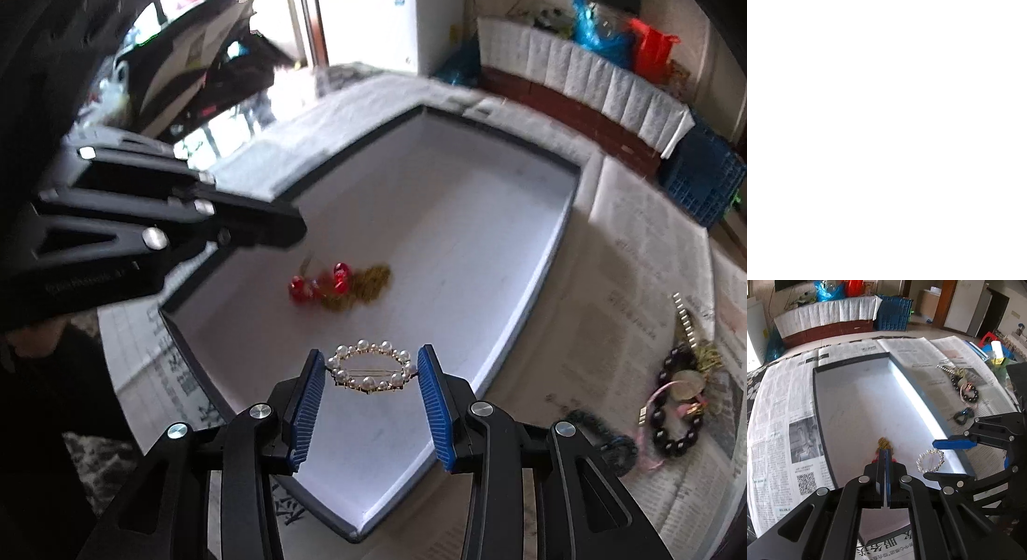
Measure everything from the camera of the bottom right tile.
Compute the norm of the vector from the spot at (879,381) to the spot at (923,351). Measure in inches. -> They're about 8.7 inches apart.
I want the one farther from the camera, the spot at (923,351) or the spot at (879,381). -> The spot at (923,351) sits farther back.
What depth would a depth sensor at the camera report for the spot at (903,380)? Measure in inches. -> Somewhere near 10.0 inches.
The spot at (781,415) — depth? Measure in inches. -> Close to 7.8 inches.
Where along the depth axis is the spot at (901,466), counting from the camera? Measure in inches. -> Roughly 3.9 inches.
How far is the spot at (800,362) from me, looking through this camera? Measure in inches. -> Roughly 11.3 inches from the viewpoint.
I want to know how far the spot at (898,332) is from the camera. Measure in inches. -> 59.0 inches, roughly.
